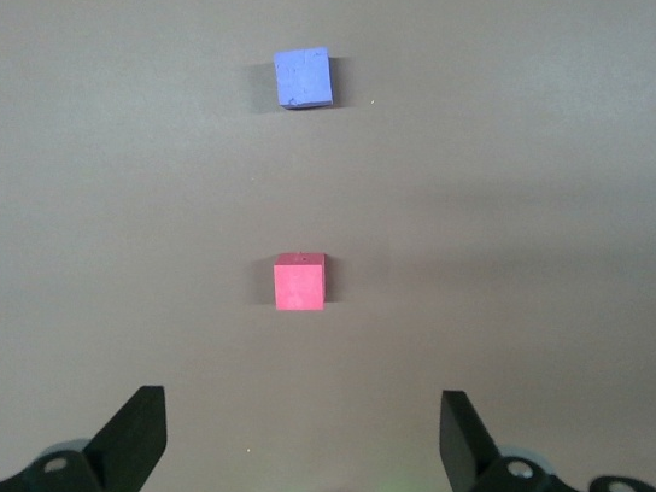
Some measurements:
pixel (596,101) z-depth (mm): 575
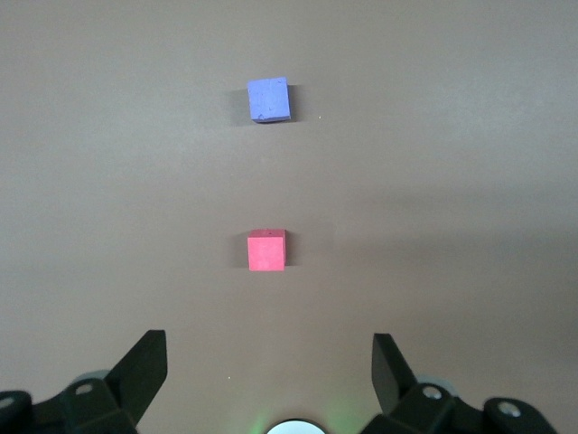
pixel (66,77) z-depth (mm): 599
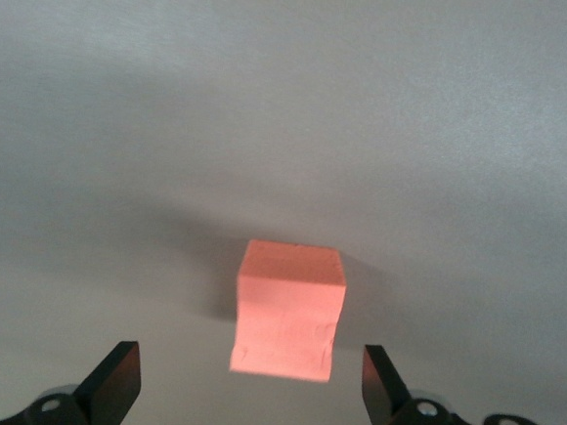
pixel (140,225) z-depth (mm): 257
